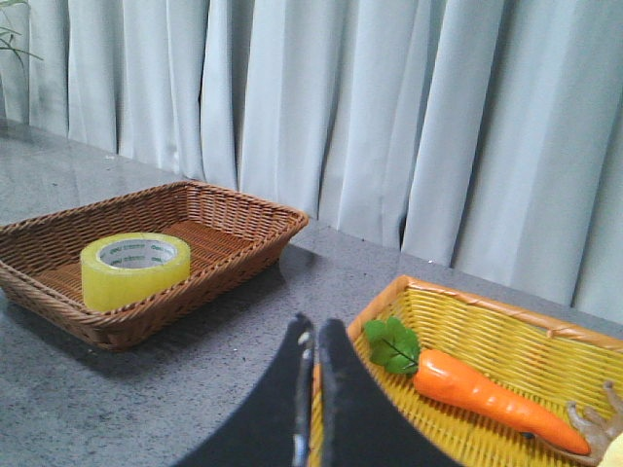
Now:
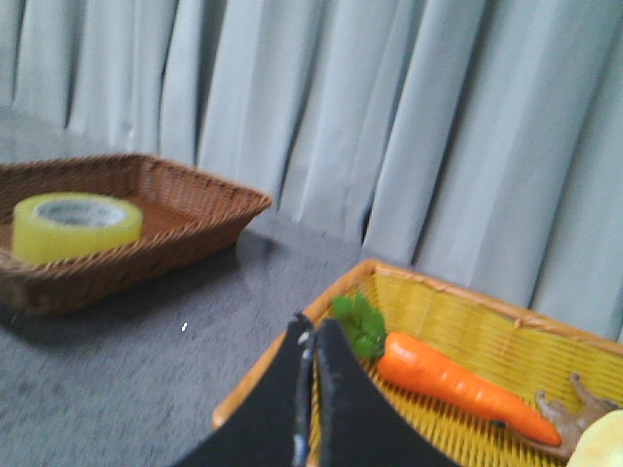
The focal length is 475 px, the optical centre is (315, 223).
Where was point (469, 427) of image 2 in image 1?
[501, 437]
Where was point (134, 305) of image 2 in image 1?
[190, 333]
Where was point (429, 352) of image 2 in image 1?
[461, 368]
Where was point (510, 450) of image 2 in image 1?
[541, 459]
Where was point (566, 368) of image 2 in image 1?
[599, 376]
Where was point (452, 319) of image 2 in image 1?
[485, 330]
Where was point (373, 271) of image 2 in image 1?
[405, 288]
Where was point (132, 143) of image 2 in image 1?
[178, 164]
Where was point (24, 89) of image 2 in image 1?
[78, 119]
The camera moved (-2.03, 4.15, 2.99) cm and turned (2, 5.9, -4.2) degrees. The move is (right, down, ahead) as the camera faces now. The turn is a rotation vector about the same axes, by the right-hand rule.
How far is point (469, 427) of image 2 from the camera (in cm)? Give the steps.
Match in image 1: (501, 437)
Lens distortion: small
With the camera's turn undone = (501, 437) rotated by (-2, -5.9, 4.2) degrees = (433, 461)
Disparity in x = 433 - 469 = -36 px
Pixels from centre = 433 - 315 = 118 px
Depth = (focal length * move right - pixels from centre * move ahead) / disparity = (475 * (-2.03) - 118 * 2.99) / (-36) = (-964.25 - 352.82) / (-36) = -1317.07 / (-36) = 36.6 cm
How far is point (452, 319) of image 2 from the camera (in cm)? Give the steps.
Match in image 1: (485, 330)
Lens distortion: small
With the camera's turn undone = (485, 330) rotated by (-2, -5.9, 4.2) degrees = (424, 354)
Disparity in y = 354 - 319 = 35 px
Pixels from centre = 354 - 223 = 131 px
Depth = (focal length * move down - pixels from centre * move ahead) / disparity = (475 * 4.15 - 131 * 2.99) / 35 = (1971.25 - 391.69) / 35 = 1579.56 / 35 = 45.1 cm
